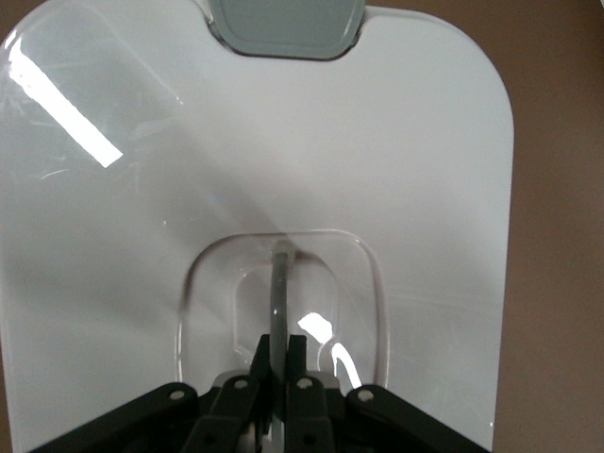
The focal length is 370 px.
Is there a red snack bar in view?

No.

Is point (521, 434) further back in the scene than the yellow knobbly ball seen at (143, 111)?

This image doesn't seem to have a yellow knobbly ball in it.

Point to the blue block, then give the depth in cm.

I don't see the blue block anywhere in the frame.

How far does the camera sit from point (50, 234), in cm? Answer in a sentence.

It's 15.3cm away.

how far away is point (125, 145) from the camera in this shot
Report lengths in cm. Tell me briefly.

15.6cm from the camera.

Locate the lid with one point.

(415, 188)

